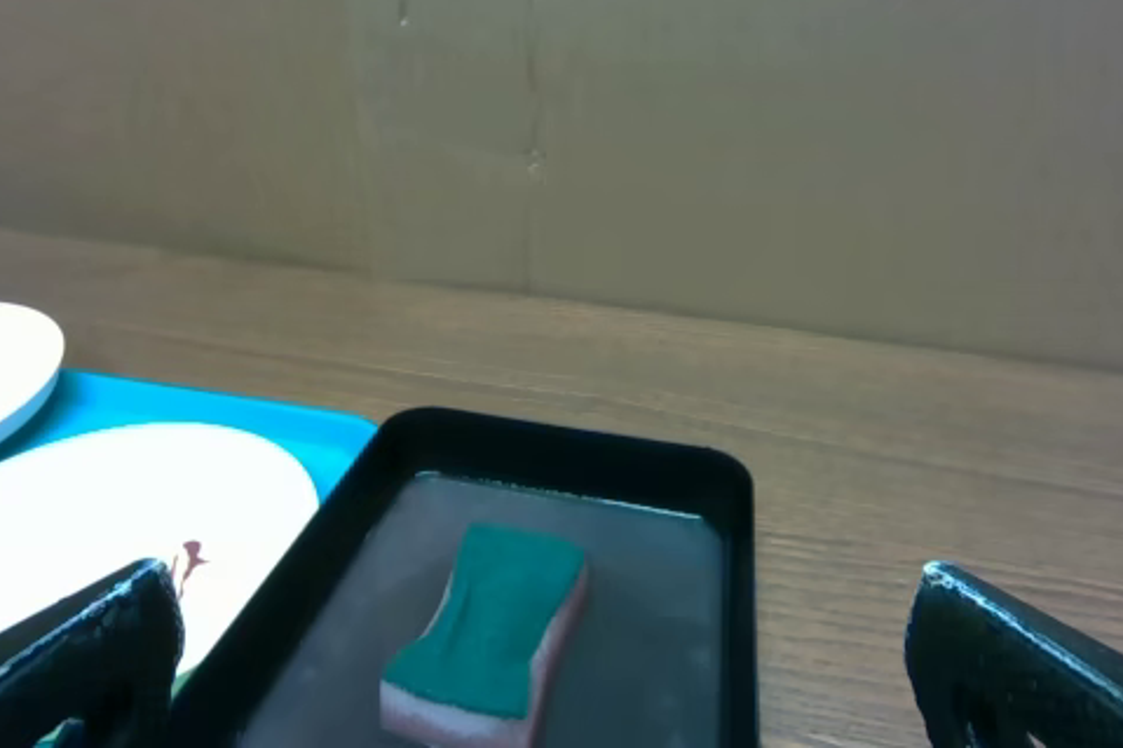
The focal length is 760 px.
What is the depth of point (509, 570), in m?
0.313
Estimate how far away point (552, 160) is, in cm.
59.7
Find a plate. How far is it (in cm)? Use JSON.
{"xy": [188, 493], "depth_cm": 38.3}
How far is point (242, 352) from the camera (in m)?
0.548
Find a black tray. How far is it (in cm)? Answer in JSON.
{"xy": [465, 456], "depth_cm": 40.9}
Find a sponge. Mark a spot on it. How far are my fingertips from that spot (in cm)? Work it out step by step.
Where the fingertips would meet: pixel (537, 602), depth: about 9.5 cm
Sponge: pixel (465, 681), depth: about 26.5 cm
Ahead = object depth - fingertip depth = 26.5 - 9.5 = 17.0 cm
Right of the fingertips: about -2.6 cm
Down from the fingertips: about 9.1 cm
Total distance = sqrt(ahead^2 + right^2 + down^2) = sqrt(17.0^2 + (-2.6)^2 + 9.1^2) = 19.5 cm
